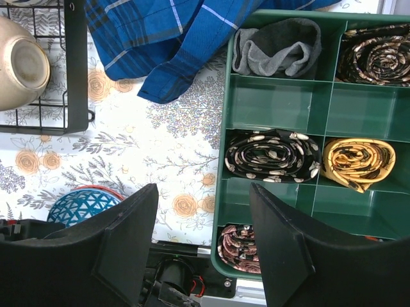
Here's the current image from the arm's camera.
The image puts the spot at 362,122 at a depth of 338 mm.
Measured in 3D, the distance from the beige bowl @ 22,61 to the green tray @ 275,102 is 313 mm.
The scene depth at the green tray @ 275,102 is 343 mm.
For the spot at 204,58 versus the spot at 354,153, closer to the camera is the spot at 204,58.
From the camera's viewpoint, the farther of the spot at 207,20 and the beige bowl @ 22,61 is the beige bowl @ 22,61.
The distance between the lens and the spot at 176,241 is 401 mm.
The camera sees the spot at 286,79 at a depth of 277 mm.
